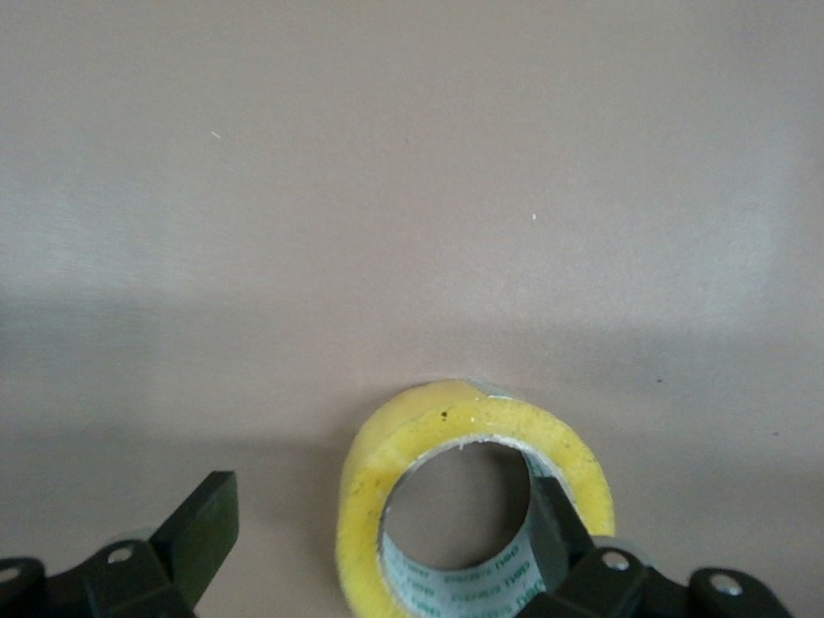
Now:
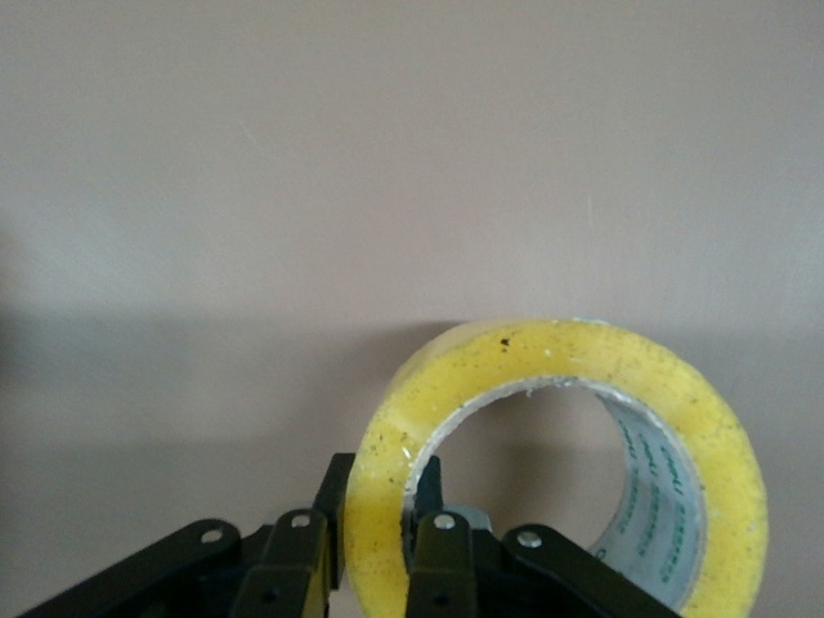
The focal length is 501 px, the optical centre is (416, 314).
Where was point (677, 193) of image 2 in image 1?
[612, 194]
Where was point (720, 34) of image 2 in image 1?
[655, 46]
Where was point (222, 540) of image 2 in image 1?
on the gripper
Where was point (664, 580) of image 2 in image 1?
hidden
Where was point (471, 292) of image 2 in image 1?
[417, 282]
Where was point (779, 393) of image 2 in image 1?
[699, 381]
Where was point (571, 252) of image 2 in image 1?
[512, 247]
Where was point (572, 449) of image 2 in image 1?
hidden
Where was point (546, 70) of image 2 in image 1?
[493, 73]
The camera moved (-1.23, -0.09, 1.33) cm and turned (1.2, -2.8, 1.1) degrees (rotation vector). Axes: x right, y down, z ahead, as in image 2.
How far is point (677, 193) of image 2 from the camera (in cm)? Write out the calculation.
Match in image 1: (612, 194)
Lens distortion: small
Corrected for the turn = (612, 194) rotated by (-1.2, 2.8, -1.1) degrees = (637, 199)
Parallax in x = 637 − 677 = -40 px
Pixels from centre = 637 − 416 = 221 px
Depth = (focal length × move right − pixels from centre × move ahead) / parallax = (501 × (-1.23) − 221 × 1.33) / (-40) = (-616.23 − 293.93) / (-40) = -910.16 / (-40) = 22.8 cm
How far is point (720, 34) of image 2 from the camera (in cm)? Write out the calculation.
Match in image 1: (655, 46)
Lens distortion: small
Corrected for the turn = (655, 46) rotated by (-1.2, 2.8, -1.1) degrees = (678, 48)
Parallax in x = 678 − 720 = -42 px
Pixels from centre = 678 − 416 = 262 px
Depth = (focal length × move right − pixels from centre × move ahead) / parallax = (501 × (-1.23) − 262 × 1.33) / (-42) = (-616.23 − 348.46) / (-42) = -964.69 / (-42) = 23.0 cm
